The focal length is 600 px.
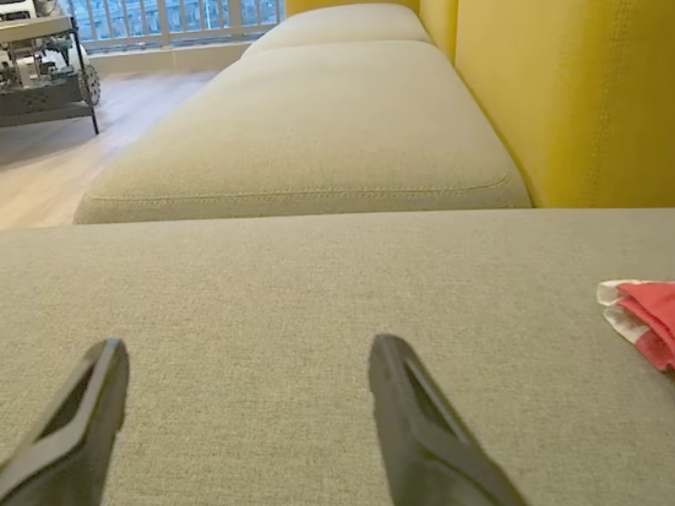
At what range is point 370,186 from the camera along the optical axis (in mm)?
708

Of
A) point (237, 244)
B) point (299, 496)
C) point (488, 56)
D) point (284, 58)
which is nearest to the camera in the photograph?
point (299, 496)

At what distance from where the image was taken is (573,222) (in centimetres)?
48.6

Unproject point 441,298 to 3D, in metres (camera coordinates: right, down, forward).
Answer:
(0.060, 0.027, 0.366)

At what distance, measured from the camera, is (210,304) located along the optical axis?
367mm

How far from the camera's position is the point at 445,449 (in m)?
0.083

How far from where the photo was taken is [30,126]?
2.695 m

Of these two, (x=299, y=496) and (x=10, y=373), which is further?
(x=10, y=373)

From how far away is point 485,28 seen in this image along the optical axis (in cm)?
115.5

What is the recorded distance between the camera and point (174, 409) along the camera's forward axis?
0.923ft

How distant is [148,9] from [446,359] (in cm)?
429.4

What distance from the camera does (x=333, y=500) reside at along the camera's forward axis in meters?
0.238

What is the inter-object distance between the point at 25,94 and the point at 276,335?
2969mm

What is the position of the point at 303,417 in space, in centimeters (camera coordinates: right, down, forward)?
(-1.6, 7.6, 27.6)

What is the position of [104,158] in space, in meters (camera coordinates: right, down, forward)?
(-0.855, -0.351, 2.165)

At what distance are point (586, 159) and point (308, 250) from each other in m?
0.359

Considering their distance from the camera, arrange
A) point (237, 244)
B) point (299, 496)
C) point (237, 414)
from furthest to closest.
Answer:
point (237, 244) > point (237, 414) > point (299, 496)

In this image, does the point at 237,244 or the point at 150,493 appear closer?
the point at 150,493

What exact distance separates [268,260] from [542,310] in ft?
0.580

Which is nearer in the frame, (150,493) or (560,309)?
(150,493)

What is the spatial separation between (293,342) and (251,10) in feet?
13.319

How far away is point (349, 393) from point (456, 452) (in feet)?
0.695

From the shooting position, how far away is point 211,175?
0.736 meters
